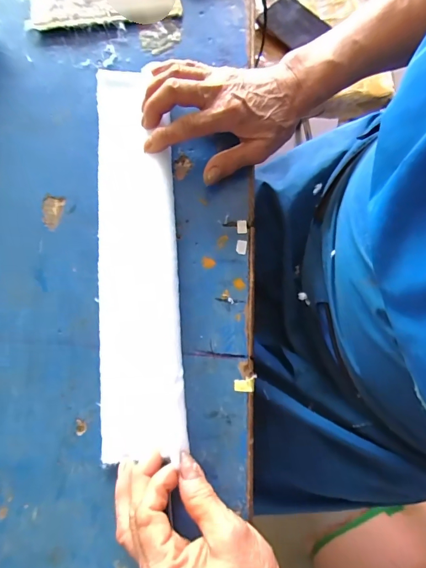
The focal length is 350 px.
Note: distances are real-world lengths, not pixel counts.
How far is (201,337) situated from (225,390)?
1.81 inches

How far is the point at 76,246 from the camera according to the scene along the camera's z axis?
30.4cm

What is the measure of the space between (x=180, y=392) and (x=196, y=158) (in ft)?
0.677

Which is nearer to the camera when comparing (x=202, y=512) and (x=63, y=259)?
(x=202, y=512)

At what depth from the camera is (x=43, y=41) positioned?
0.351m

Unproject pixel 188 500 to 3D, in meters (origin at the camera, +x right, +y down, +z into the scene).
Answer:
(-0.016, 0.141, 0.228)

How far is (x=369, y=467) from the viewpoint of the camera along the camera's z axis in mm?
329

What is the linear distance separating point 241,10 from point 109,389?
388 mm

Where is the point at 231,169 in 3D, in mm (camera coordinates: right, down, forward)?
(16, -99, 303)

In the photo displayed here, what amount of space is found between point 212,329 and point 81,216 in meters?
0.152

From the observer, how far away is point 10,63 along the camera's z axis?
0.348 meters

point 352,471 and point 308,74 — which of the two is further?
point 352,471

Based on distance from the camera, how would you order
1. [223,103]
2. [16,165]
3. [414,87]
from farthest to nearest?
[16,165] > [223,103] > [414,87]

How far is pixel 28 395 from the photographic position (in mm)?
276

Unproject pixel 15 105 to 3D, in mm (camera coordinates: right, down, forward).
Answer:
(-190, -171, 336)

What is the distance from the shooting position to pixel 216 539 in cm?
20.9

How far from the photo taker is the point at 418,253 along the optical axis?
0.592ft

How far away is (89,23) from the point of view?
1.146ft

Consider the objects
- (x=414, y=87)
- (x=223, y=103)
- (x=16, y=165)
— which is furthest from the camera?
(x=16, y=165)

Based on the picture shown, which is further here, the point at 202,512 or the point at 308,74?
the point at 308,74

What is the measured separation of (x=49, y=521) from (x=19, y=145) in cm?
31.5

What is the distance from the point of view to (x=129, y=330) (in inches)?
11.01

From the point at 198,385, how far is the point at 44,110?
0.295m
